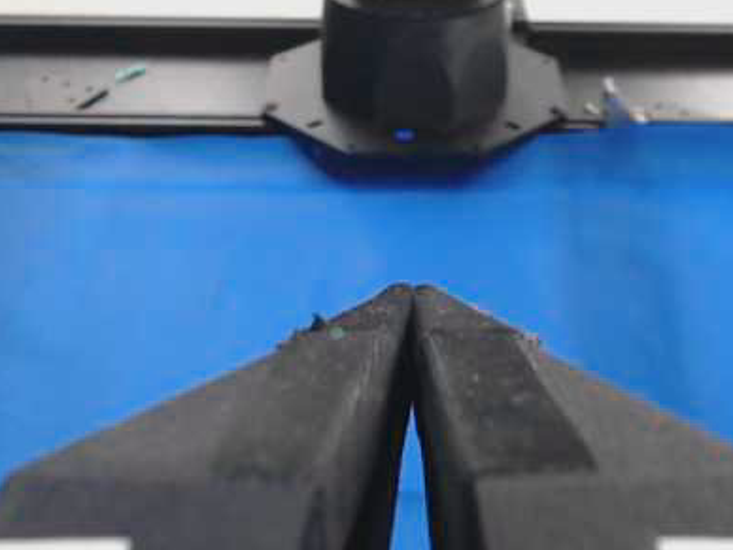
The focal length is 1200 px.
<question>what depth is pixel (212, 97) at
In inches, please. Answer in JSON.</question>
<answer>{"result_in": 33.8}</answer>
<question>What's the z-distance of pixel (450, 373) from the camera in inches? Answer in JSON.</question>
<answer>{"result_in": 4.8}</answer>
<question>What's the camera's distance to pixel (23, 82) in inches? Answer in JSON.</question>
<answer>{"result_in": 34.6}</answer>
<question>What's the 3D distance pixel (218, 271) to pixel (229, 467) in inches? Answer in JSON.</question>
<answer>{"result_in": 22.6}</answer>
<question>So is pixel (229, 467) further from the camera than 2in, would you say? Answer in JSON.</question>
<answer>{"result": true}</answer>
<question>How far is pixel (204, 27) from where the picture was taken in inches? Answer in JSON.</question>
<answer>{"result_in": 36.5}</answer>
